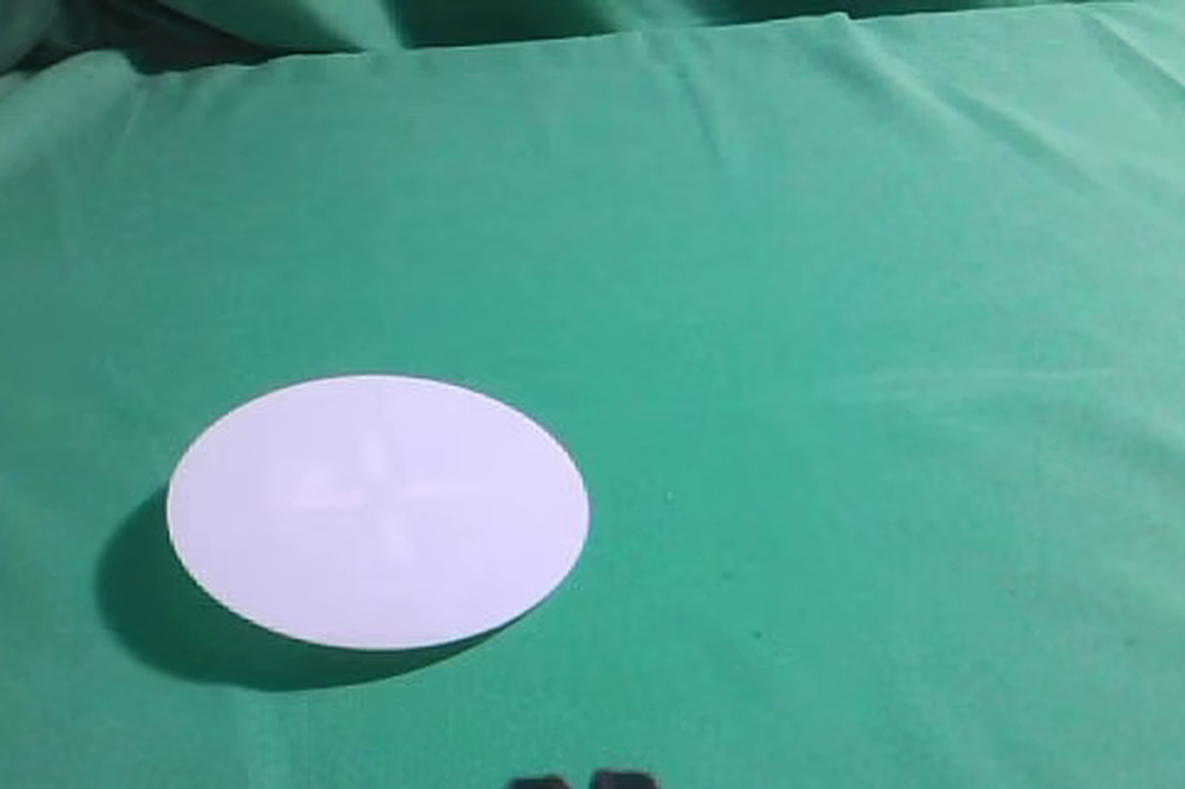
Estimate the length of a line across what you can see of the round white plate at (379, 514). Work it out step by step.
Real size ≈ 11.7 cm
Edge pixels: (168, 512), (588, 512)
Size in pixels = 588 − 168 = 420 px
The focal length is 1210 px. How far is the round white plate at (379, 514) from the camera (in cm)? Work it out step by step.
Depth = focal length × real size / size in pixels = 1210 × 11.7 / 420 = 33.7 cm
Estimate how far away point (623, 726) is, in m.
0.29
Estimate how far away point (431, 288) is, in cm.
45.4
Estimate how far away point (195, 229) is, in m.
0.49
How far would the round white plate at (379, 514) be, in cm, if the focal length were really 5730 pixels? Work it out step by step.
Depth = focal length × real size / size in pixels = 5730 × 11.7 / 420 = 159.6 cm
